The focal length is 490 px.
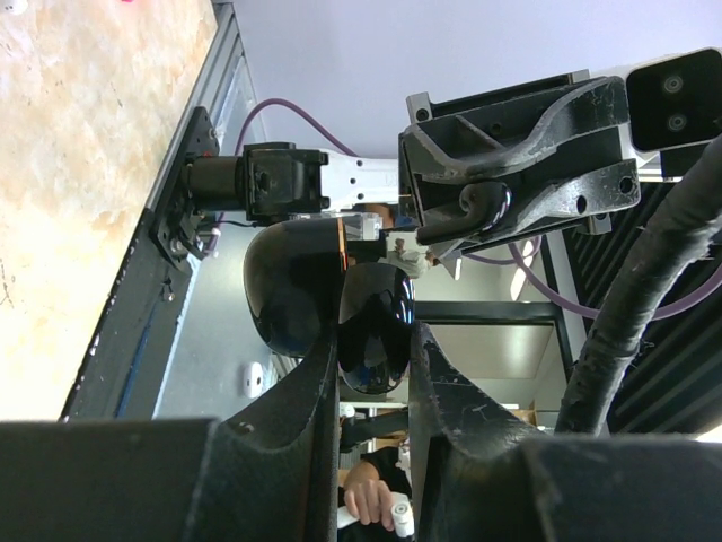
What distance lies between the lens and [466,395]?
9.1 centimetres

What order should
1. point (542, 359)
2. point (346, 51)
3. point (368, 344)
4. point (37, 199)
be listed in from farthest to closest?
point (542, 359)
point (346, 51)
point (37, 199)
point (368, 344)

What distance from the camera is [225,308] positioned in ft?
2.252

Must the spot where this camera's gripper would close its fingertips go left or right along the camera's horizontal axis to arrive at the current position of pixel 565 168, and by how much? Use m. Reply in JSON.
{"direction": "right", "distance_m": 0.083}

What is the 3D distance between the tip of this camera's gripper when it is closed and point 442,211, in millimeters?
55

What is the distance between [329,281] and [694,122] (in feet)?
0.666

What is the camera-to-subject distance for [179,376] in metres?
0.540

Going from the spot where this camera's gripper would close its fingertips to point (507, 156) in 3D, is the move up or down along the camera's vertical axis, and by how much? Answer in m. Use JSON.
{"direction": "up", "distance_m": 0.057}

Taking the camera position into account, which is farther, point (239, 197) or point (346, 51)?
point (346, 51)

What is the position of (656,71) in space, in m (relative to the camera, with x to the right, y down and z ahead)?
(0.143, -0.096, 0.229)

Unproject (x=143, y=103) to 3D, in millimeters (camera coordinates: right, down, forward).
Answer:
(-205, -158, 465)

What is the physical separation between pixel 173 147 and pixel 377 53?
376mm

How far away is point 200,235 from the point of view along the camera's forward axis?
564mm

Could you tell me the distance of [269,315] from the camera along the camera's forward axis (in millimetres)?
143

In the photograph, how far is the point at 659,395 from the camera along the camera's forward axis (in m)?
3.097

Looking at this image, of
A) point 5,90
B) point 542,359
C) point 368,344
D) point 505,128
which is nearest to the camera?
point 368,344

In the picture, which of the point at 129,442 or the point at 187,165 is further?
the point at 187,165

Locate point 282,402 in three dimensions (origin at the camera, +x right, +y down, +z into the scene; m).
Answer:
(-0.014, 0.024, 0.088)

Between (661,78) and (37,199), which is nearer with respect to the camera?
(661,78)

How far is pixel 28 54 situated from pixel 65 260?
13.7cm

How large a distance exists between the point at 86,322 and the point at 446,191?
318 mm

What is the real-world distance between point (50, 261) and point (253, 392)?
1.589 ft

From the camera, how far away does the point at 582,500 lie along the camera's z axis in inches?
1.36

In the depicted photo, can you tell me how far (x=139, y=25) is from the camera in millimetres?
454

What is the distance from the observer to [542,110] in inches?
8.53

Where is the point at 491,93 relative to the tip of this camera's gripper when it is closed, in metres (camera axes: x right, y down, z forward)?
(0.057, -0.104, 0.080)

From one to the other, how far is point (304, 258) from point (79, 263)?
307 millimetres
